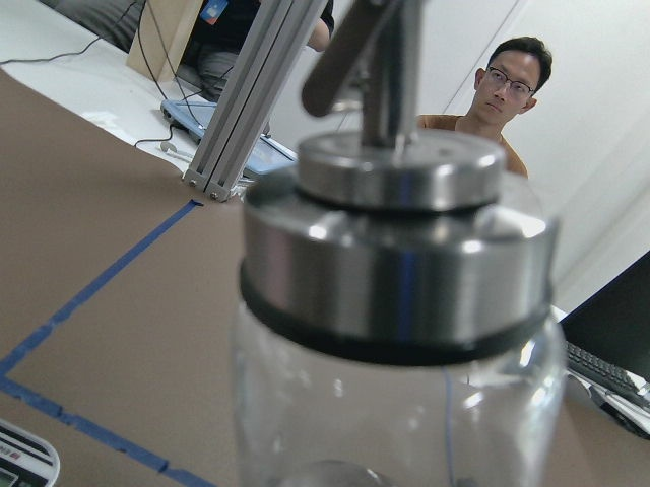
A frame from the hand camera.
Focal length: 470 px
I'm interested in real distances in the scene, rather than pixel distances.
**Could you work out the distance between the spot at pixel (101, 245) and the spot at pixel (183, 182)?**
Approx. 0.196 m.

**Is the spot at pixel (101, 245) out past 1 m from the camera?**
No.

**Which has the larger depth value, the spot at pixel (72, 122) or the spot at pixel (108, 439)?**
The spot at pixel (72, 122).

**Work out how far the spot at pixel (175, 251) is from the camera's viewpoint.**
Approx. 0.512 m.

**camera to the spot at pixel (252, 75) distance pls**
Approx. 0.566 m.

**I'm trying to tell which is farther from the camera, the spot at pixel (619, 292) or the spot at pixel (183, 182).**
The spot at pixel (619, 292).

**If you stretched a string from the spot at pixel (108, 439) straight to the spot at pixel (72, 122), how long would it be?**
Approx. 0.465 m.

